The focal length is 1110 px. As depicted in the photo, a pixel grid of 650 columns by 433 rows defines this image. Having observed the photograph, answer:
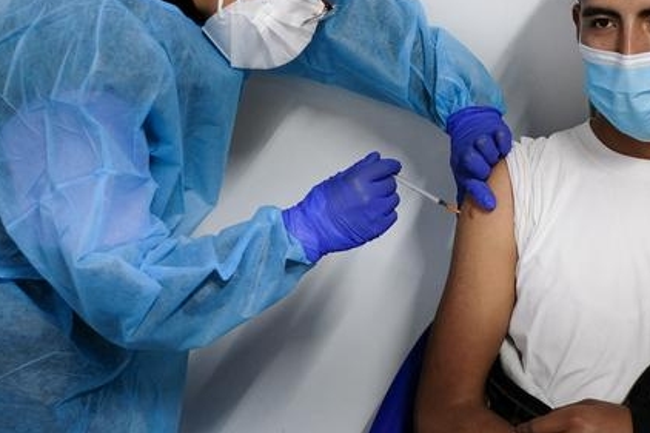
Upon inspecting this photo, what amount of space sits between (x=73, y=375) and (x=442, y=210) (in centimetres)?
69

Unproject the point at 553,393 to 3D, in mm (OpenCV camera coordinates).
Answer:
(328, 255, 1590)

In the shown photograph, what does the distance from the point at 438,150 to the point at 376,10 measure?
0.97ft

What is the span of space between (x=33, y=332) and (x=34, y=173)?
26 centimetres

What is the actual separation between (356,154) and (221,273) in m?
0.58

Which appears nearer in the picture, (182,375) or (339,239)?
(339,239)

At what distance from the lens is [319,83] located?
6.57 ft

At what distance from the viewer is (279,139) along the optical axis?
2.04m

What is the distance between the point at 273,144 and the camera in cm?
205

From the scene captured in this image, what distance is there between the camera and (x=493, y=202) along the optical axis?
5.27 ft

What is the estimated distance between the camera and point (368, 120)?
6.55ft

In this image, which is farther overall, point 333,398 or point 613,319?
point 333,398

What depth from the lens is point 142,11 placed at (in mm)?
1580

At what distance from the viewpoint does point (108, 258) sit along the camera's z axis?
4.73 ft

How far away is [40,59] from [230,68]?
0.31m

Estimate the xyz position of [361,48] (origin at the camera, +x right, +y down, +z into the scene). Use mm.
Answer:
(59, -273, 1808)

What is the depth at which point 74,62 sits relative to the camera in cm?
151

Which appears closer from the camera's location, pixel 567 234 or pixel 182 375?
pixel 567 234

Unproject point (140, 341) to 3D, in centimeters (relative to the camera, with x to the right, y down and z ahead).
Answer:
(-24, 16, 153)

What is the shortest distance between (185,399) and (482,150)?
877 millimetres

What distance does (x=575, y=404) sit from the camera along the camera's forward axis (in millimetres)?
1494
